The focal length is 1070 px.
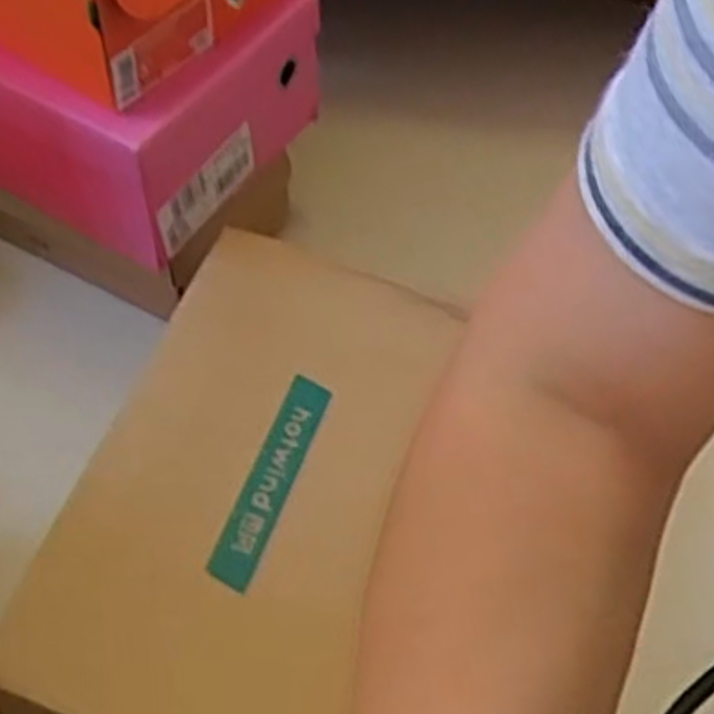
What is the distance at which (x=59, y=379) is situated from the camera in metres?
0.81

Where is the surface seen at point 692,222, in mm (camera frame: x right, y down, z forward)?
(78, -32, 254)

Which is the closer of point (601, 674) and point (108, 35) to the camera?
point (601, 674)

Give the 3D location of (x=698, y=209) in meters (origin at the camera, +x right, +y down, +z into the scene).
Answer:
(0.079, -0.034, 0.251)

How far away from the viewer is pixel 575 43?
99.6cm

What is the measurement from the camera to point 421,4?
93.2 centimetres

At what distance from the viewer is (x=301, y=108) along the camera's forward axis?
2.576 ft

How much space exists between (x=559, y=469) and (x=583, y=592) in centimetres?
3.4

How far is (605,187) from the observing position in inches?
11.02

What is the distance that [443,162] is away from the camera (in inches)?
40.15

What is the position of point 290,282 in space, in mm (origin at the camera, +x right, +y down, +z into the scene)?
(-43, -47, 680)

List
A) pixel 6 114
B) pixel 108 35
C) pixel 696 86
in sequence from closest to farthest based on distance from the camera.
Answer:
1. pixel 696 86
2. pixel 108 35
3. pixel 6 114

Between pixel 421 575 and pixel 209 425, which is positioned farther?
pixel 209 425

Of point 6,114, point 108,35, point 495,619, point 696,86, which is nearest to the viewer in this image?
point 696,86

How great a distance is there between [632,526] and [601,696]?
46 millimetres

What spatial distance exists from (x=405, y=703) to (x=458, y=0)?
0.76 meters

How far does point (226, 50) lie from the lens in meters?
0.69

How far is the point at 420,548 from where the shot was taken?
0.989ft

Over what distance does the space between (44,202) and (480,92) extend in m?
0.45

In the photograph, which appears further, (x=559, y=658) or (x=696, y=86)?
(x=559, y=658)

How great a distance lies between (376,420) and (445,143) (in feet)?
1.42

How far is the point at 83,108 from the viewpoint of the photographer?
25.28 inches

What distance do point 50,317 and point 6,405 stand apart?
0.08m
